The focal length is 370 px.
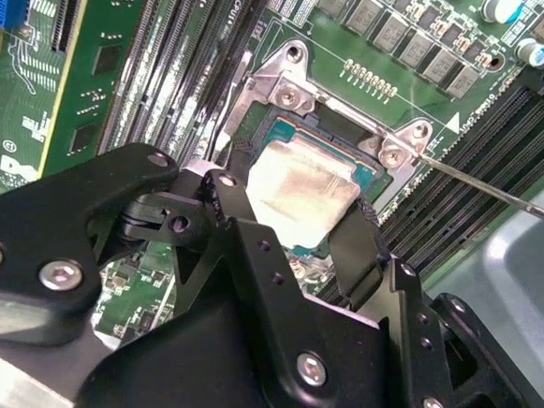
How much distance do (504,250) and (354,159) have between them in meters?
0.084

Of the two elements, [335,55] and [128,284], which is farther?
[128,284]

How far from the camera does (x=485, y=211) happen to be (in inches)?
6.32

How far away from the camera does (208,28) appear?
12.3 cm

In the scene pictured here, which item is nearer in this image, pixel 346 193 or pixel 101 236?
pixel 101 236

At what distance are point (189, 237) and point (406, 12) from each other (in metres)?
0.099

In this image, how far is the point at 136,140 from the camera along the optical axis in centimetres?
14.5

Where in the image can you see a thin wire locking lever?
[501,195]

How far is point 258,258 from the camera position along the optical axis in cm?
8.1

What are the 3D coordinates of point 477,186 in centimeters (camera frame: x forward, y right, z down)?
(15.0, 8.4, -0.7)

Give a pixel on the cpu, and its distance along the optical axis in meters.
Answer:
(303,185), 0.145 meters

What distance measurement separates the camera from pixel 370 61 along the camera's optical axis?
12.9 centimetres

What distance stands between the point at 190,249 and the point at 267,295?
0.140 feet

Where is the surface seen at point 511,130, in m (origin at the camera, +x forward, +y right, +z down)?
(0.139, 0.091, -0.028)

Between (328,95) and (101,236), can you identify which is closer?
(101,236)

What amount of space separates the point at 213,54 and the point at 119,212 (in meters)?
0.066

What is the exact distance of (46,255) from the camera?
6.1 cm

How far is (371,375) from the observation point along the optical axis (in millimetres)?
76

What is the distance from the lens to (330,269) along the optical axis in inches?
7.10
